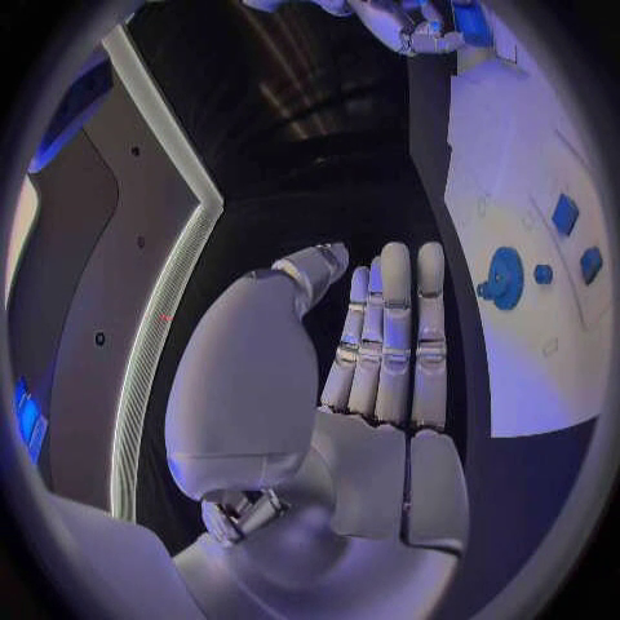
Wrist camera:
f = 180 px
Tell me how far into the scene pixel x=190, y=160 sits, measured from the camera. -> around 143.8cm
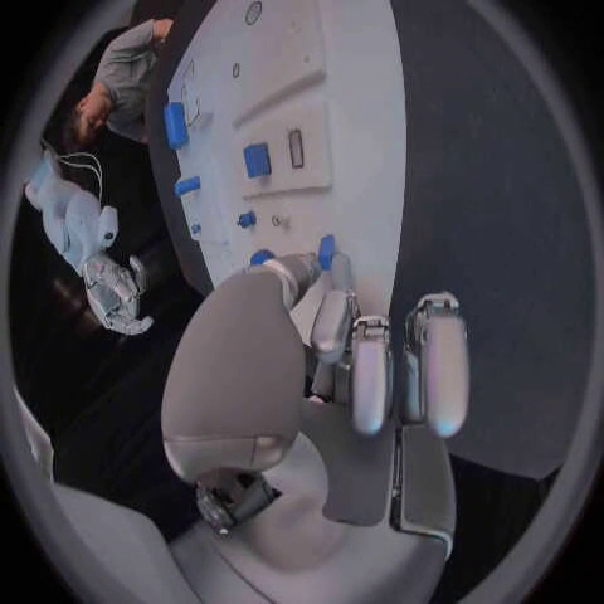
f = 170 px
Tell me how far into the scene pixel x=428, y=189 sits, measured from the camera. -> around 8.2cm
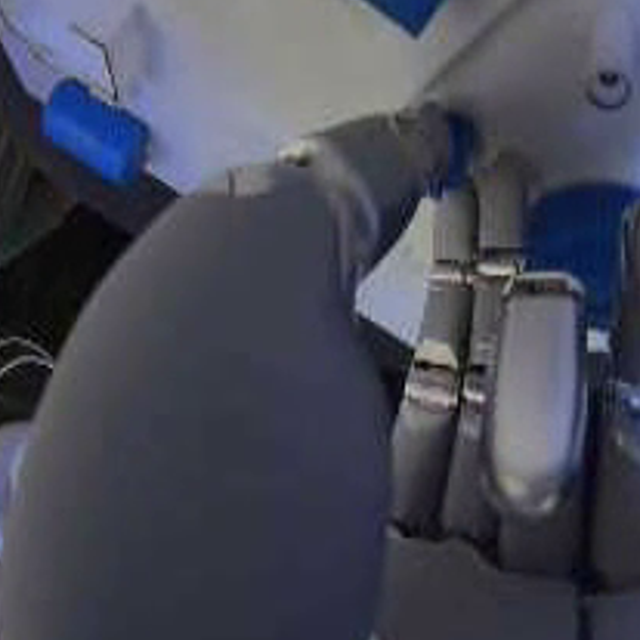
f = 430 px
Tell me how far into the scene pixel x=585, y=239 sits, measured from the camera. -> around 10.7cm
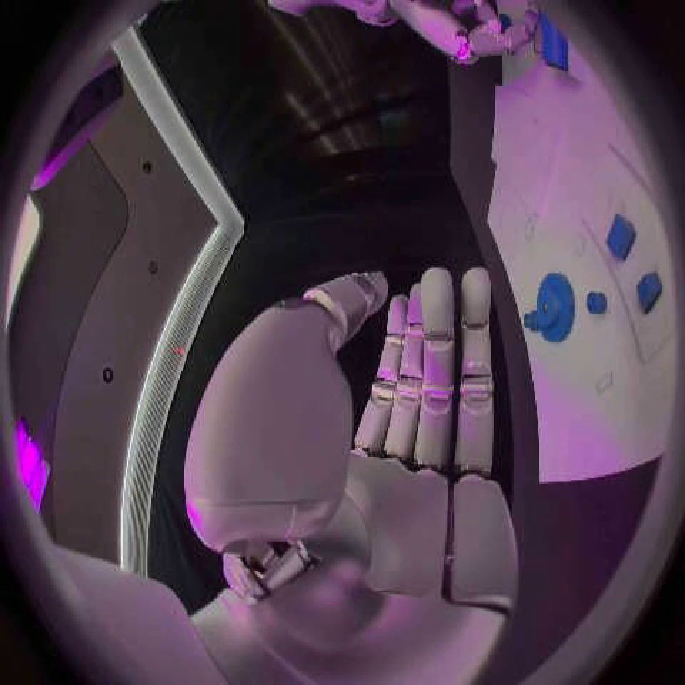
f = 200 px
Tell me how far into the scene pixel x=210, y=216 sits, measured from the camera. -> around 145.5cm
